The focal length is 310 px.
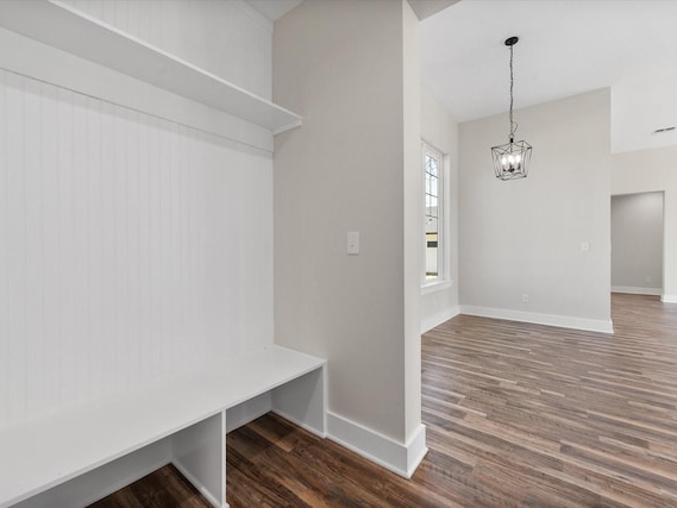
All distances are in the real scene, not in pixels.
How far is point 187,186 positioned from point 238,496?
1563 millimetres

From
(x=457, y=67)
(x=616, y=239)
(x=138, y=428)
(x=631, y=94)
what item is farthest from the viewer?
(x=616, y=239)

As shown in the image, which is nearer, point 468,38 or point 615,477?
point 615,477

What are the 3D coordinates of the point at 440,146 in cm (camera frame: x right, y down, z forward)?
(148, -156, 454)

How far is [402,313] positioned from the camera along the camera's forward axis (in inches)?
62.2

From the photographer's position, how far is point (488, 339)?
3.76 metres

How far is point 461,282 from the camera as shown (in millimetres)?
5126

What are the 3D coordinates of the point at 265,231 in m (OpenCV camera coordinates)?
(-0.51, -0.16, 2.14)

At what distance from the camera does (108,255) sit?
1409mm

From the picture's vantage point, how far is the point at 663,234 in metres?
6.51

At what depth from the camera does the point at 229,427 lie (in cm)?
189

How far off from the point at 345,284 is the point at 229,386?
2.65 feet

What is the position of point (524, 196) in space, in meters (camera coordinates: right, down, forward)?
(2.71, -0.84, 4.60)

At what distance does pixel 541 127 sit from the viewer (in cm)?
445

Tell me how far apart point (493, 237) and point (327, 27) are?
4.02 meters

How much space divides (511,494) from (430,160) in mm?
4023

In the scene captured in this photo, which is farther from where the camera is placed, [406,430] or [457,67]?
[457,67]

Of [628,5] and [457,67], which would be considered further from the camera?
[457,67]

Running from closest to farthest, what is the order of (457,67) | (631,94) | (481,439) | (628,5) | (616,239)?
(481,439), (628,5), (457,67), (631,94), (616,239)

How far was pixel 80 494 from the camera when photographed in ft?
4.32

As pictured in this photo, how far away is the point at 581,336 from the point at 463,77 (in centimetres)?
347

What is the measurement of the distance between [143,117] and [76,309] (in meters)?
0.97

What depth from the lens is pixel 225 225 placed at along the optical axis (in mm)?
1876
